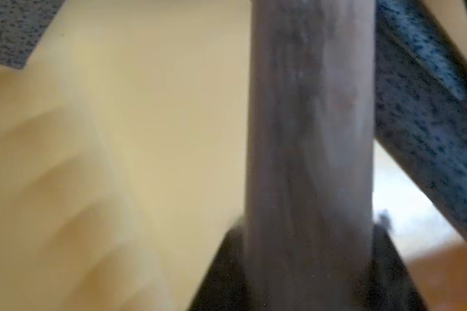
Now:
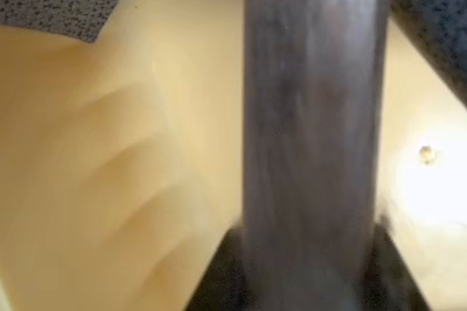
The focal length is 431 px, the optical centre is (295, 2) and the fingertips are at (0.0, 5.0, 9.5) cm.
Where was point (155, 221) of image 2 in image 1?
[87, 233]
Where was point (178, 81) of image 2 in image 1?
[104, 98]
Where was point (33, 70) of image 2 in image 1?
out of view
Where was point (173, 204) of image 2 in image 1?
[105, 215]
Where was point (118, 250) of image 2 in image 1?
[51, 262]
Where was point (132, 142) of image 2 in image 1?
[62, 159]
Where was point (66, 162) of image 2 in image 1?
out of view
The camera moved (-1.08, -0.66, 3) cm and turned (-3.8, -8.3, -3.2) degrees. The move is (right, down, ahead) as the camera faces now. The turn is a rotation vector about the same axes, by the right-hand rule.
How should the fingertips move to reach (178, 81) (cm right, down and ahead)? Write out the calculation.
In image 1: (104, 98)
Lens distortion: small
Without the rotation = (104, 98) rotated by (3.8, 8.3, 3.2) degrees = (172, 56)
Disparity in y = 56 − 81 = -25 px
Pixels from centre = 56 − 2 = 54 px
Depth = (focal length × move down − pixels from centre × move ahead) / disparity = (431 × (-0.66) − 54 × 3) / (-25) = (-284.46 − 162) / (-25) = -446.46 / (-25) = 17.9 cm
Right of the camera ≈ -4.9 cm
Down from the camera ≈ 3.1 cm
From the fingertips = (right, down, depth) − fingertips = (-4.9, 3.1, 17.9) − (0.0, 5.0, 9.5) = (-4.9, -1.9, 8.4) cm
Between the fingers? no
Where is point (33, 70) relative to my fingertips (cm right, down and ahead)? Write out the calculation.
In image 1: out of view, so can't triangulate
Estimated depth ≈ 14.7 cm
Right of the camera = (x − centre x) × depth / focal length = (33 − 295) × 14.7 / 431 = -8.9 cm
Down from the camera = (y − centre y) × depth / focal length = (70 − 2) × 14.7 / 431 = 2.3 cm
From the fingertips = (right, down, depth) − fingertips = (-8.9, 2.3, 14.7) − (0.0, 5.0, 9.5) = (-8.9, -2.7, 5.2) cm
Between the fingers? no
